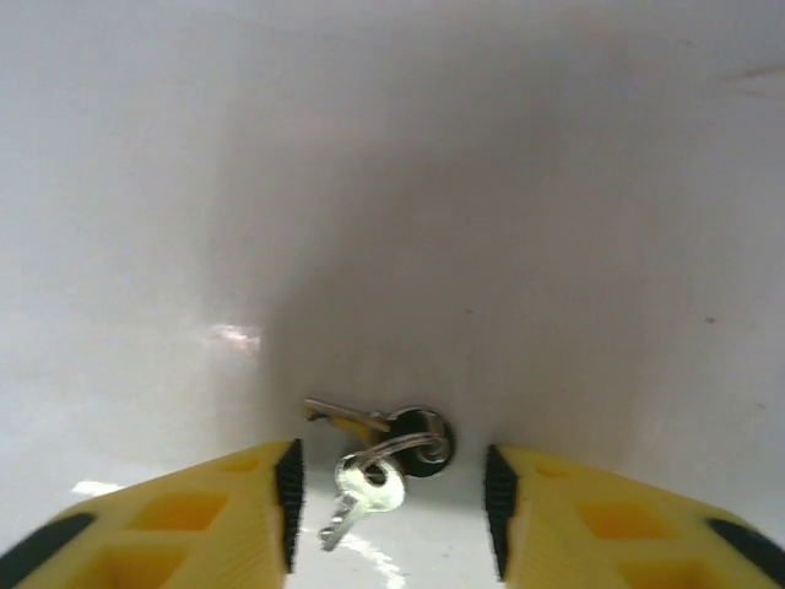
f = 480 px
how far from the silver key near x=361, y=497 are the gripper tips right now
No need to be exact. about 1 centimeter
